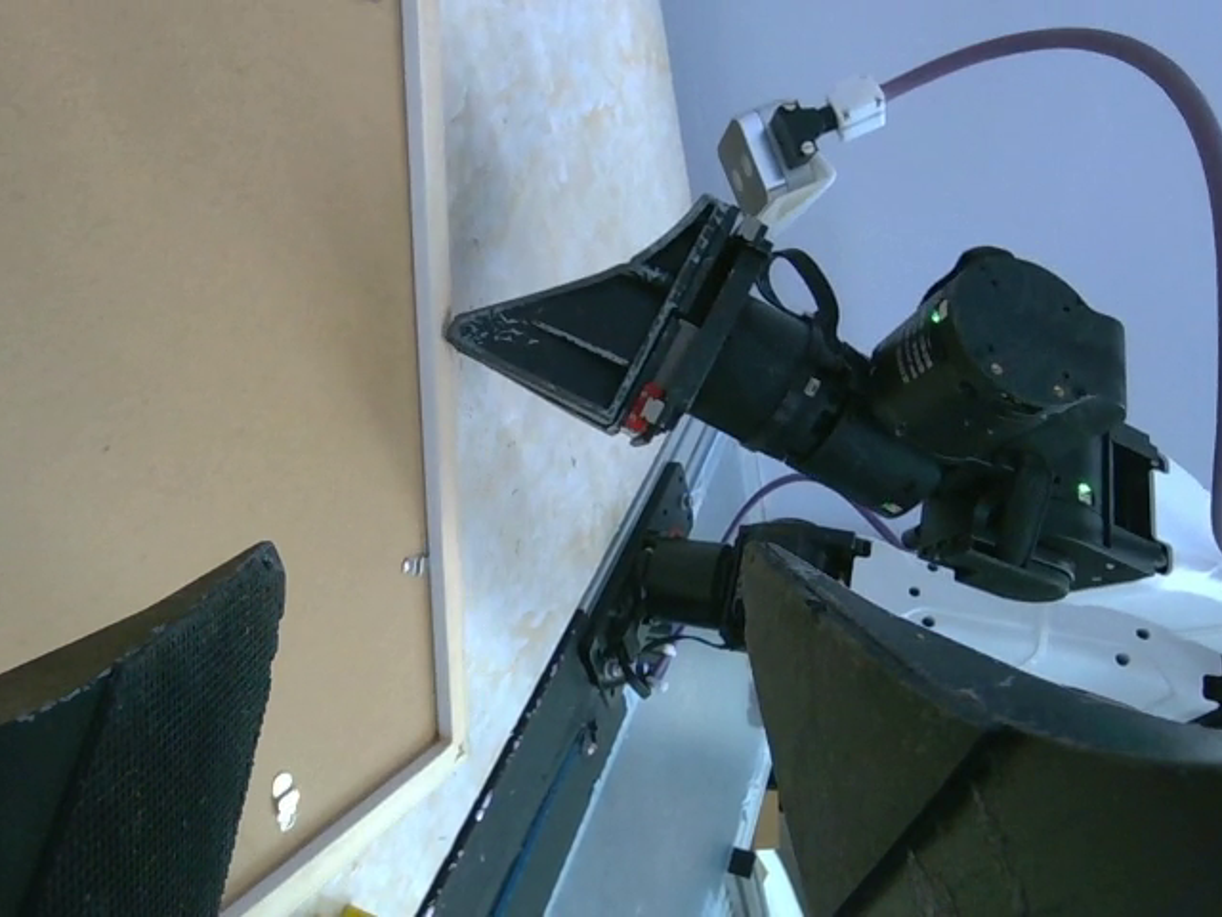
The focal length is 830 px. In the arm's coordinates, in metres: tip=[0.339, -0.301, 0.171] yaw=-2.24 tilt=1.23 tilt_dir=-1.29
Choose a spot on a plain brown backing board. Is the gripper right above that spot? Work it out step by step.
Plain brown backing board: at (52, 319)
Spot straight below the gripper: (48, 525)
Gap right in the picture ~ -0.002 m
Gap up in the picture ~ 0.057 m
Picture right, in the arm's axes = (cos(yaw), sin(yaw)) = (cos(-2.24), sin(-2.24)) = (-0.620, -0.784)
Picture up, in the arm's axes = (-sin(yaw), cos(yaw)) = (0.784, -0.620)
Move = gap right * picture right + gap up * picture up = -0.002 * (-0.620, -0.784) + 0.057 * (0.784, -0.620) = (0.046, -0.034) m
Goal = tip + move = (0.339, -0.301) + (0.046, -0.034) = (0.385, -0.335) m
Distance to move = sqrt(0.046**2 + (-0.034)**2) = 0.057 m
Lined up (within 0.02 m)? 0.057 >= 0.02, so no
